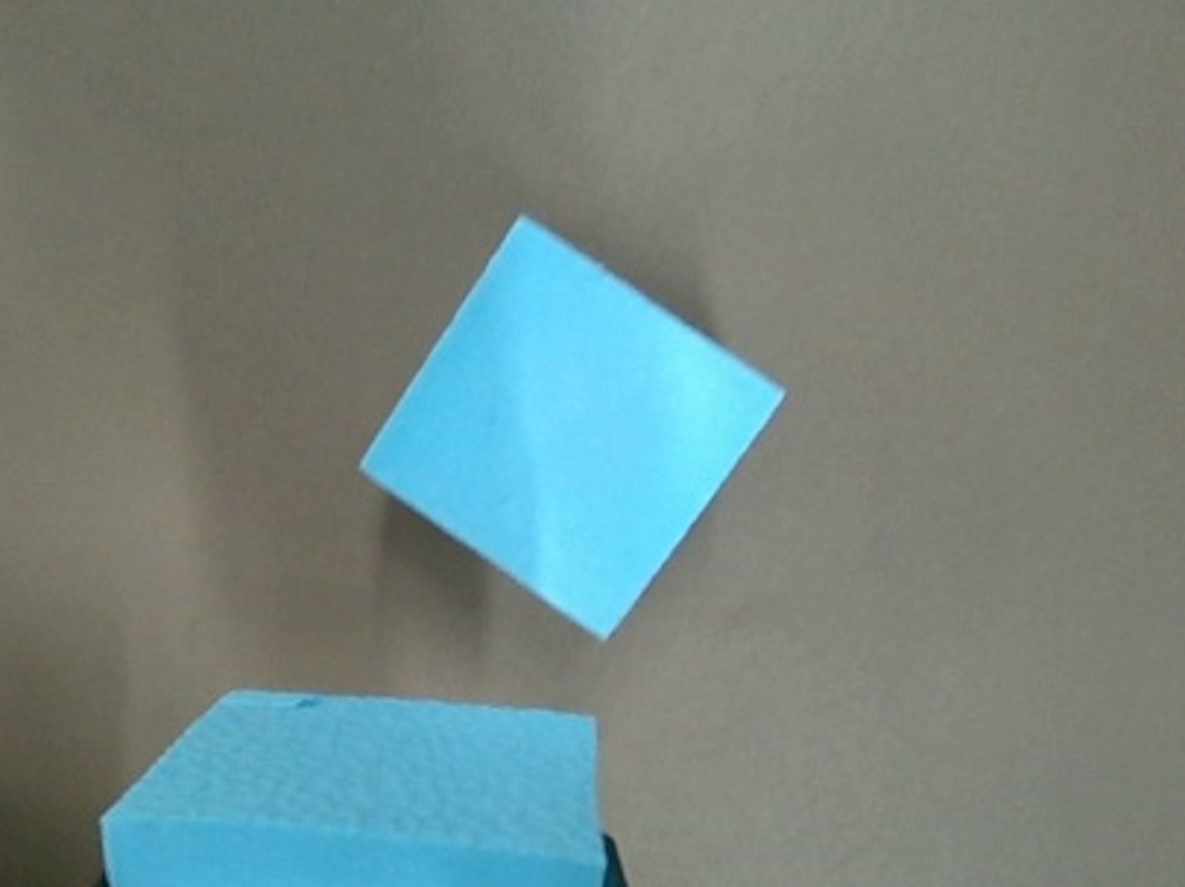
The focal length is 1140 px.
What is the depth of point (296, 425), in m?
0.28
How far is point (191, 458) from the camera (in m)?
0.29
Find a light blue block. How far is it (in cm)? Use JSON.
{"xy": [569, 425], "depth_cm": 21.9}
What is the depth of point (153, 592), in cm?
29.4
